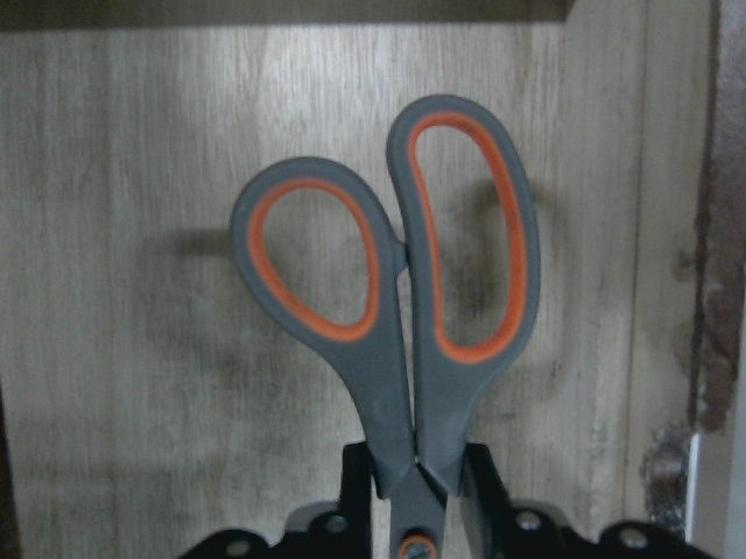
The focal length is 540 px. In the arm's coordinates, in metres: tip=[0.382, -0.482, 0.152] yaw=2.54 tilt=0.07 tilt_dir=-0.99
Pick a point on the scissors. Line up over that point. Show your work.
Scissors: pixel (417, 457)
Where the gripper would land: (415, 476)
Error right in the image ≈ 0.001 m
Error up in the image ≈ 0.014 m
Image right, in the arm's axes = (cos(yaw), sin(yaw)) = (cos(2.54), sin(2.54)) = (-0.824, 0.566)
Image up, in the arm's axes = (-sin(yaw), cos(yaw)) = (-0.566, -0.824)
Move = error right × image right + error up × image up = 0.001 × (-0.824, 0.566) + 0.014 × (-0.566, -0.824) = (-0.009, -0.011) m
New position = tip + move = (0.382, -0.482) + (-0.009, -0.011) = (0.373, -0.493) m
Distance to move = √((-0.009)² + (-0.011)²) = 0.014 m
Lined up to begin with (within 0.02 m)? 0.014 < 0.02, so yes
